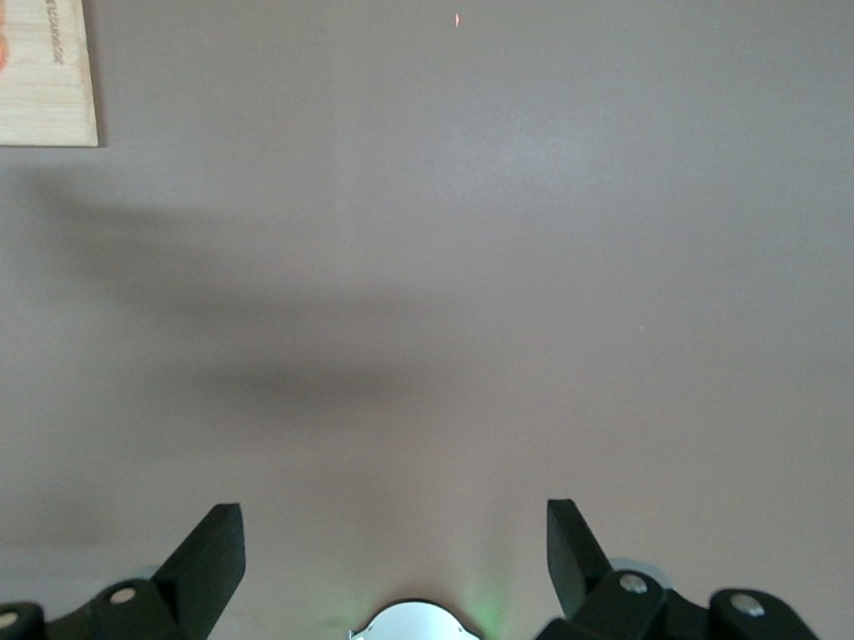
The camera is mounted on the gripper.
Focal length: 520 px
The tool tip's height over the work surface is 46.9 cm.
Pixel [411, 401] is 0.0 cm above the work surface.
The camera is 61.6 cm above the work surface.
